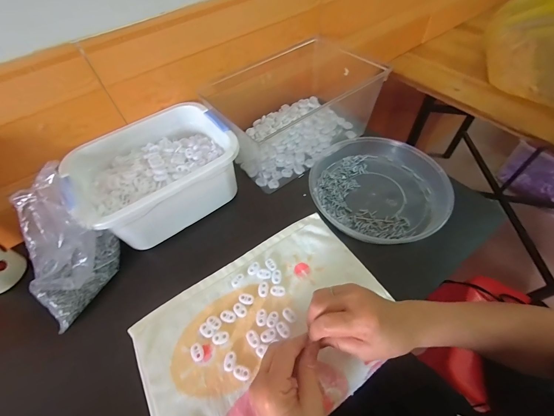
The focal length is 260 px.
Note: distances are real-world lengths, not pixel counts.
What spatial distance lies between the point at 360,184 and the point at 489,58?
1.926ft

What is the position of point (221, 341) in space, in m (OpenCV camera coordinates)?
(-0.075, 0.180, 0.352)

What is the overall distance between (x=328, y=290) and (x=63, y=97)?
0.475 meters

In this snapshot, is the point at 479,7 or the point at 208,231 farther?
the point at 479,7

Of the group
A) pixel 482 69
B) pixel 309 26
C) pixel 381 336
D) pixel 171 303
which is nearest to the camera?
pixel 381 336

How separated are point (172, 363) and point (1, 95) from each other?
1.415 feet

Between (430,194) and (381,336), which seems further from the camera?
(430,194)

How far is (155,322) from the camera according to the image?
1.229ft

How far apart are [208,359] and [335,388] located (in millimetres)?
164

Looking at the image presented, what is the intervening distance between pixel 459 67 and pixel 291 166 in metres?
0.660

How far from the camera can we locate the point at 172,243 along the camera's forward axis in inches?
18.28

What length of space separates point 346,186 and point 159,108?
0.375m

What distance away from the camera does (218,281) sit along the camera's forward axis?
15.99 inches

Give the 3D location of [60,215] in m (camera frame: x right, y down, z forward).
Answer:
(-0.302, 0.010, 0.365)

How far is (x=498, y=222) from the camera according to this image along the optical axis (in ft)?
3.815

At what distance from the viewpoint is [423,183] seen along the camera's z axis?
492 millimetres

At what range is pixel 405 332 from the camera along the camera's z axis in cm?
27.2

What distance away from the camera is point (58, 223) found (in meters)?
0.368

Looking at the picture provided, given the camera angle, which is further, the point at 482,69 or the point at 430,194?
the point at 482,69

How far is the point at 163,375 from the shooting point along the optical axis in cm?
33.5

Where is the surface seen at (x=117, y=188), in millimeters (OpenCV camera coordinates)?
(-249, -30, 409)

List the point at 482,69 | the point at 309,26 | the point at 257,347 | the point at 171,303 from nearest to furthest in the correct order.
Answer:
1. the point at 257,347
2. the point at 171,303
3. the point at 309,26
4. the point at 482,69

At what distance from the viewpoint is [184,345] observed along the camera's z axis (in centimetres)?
35.4
